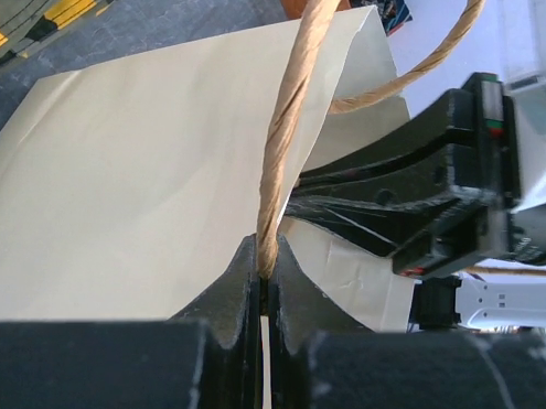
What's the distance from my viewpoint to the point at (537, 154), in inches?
6.2 inches

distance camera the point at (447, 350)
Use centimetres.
3.3 centimetres

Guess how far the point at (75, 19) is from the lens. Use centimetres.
34.9 centimetres

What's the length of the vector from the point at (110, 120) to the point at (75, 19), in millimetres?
173 millimetres

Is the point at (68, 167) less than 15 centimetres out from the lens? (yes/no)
no

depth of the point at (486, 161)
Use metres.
0.170 metres

